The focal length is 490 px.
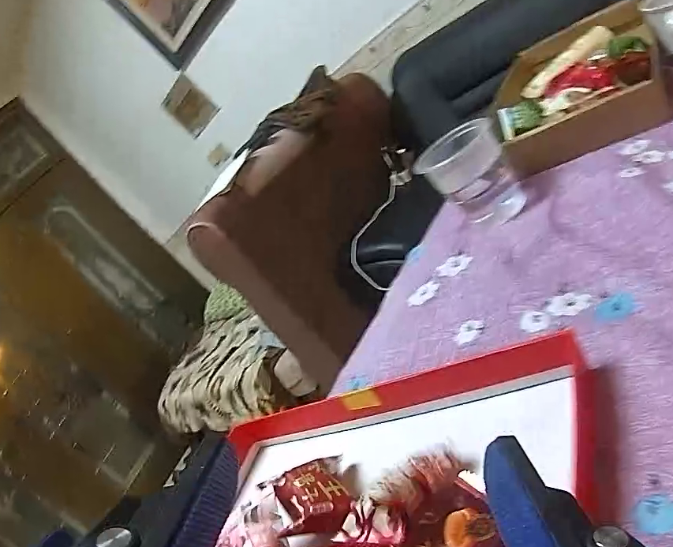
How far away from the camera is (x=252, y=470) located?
339 mm

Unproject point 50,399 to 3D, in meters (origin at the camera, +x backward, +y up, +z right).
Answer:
(-2.536, -0.723, -1.756)

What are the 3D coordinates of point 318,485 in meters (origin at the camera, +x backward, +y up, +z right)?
(-0.227, -0.105, -0.010)

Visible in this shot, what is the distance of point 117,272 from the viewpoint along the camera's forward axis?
3053mm

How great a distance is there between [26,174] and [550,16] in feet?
10.42

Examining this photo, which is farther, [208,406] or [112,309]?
[112,309]

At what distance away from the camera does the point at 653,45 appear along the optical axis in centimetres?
33.5

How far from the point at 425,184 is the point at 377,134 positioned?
0.32 meters

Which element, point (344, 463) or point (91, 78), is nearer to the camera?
point (344, 463)

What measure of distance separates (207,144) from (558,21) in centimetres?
191.5

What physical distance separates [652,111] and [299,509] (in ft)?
1.22

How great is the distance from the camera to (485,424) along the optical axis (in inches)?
8.80

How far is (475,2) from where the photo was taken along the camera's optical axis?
144.8 cm

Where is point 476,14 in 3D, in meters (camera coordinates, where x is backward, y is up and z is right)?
(-1.354, 0.836, 0.431)

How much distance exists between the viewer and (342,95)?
5.083 ft

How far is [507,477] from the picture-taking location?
9.3cm

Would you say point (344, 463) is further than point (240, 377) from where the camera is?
No

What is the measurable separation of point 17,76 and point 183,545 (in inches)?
153.88

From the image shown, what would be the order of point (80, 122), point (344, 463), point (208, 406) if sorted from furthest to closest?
point (80, 122) > point (208, 406) > point (344, 463)

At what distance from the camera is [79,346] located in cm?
275.1

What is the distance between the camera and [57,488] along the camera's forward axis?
2.37 metres

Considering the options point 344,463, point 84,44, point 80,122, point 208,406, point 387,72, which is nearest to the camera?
point 344,463

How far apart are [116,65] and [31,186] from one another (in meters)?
1.08
